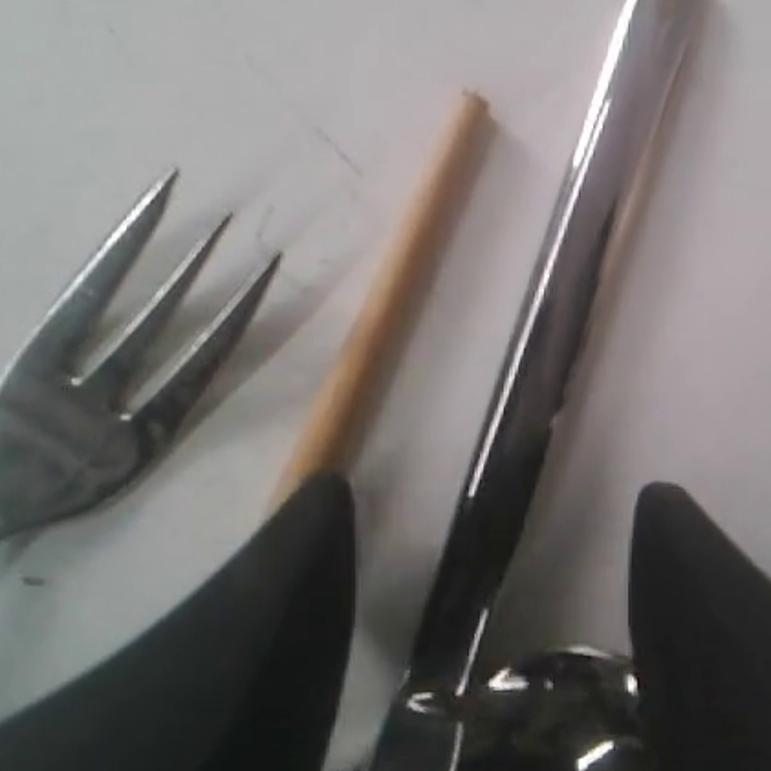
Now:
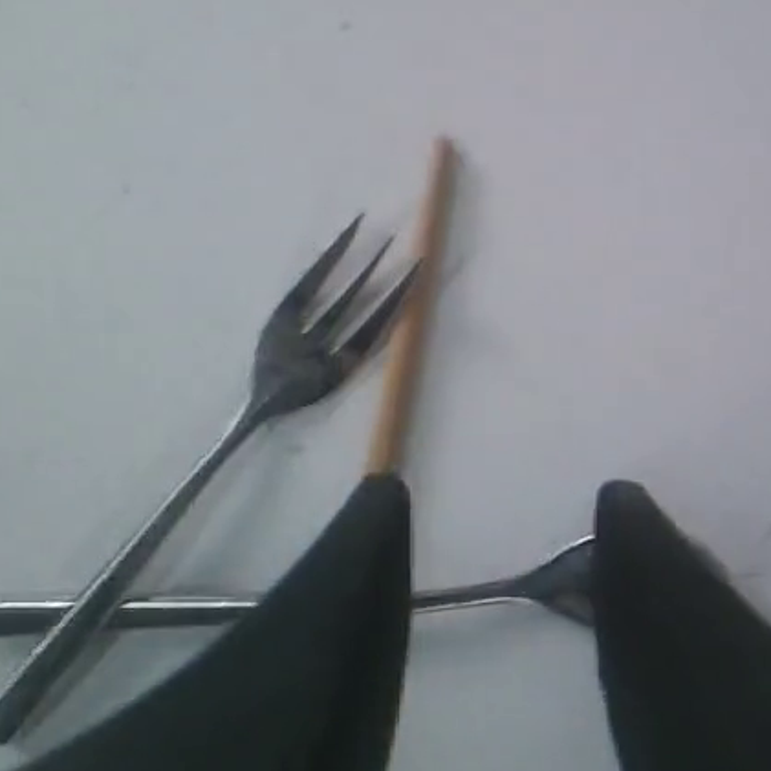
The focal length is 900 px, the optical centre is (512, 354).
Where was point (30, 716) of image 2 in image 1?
out of view
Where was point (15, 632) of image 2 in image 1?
out of view
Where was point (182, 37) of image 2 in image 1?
out of view
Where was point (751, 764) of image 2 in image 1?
on the gripper
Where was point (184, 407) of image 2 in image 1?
out of view
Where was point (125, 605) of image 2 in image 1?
out of view
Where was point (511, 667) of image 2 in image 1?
out of view
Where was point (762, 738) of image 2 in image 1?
on the gripper
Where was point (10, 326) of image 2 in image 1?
out of view
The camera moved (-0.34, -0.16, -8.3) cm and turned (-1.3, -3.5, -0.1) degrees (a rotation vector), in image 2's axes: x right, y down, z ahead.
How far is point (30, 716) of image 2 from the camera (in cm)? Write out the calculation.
Match in image 1: out of view, so can't triangulate
Depth ≈ 22.7 cm
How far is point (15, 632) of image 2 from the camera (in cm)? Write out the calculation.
Match in image 1: out of view, so can't triangulate
Depth ≈ 22.7 cm
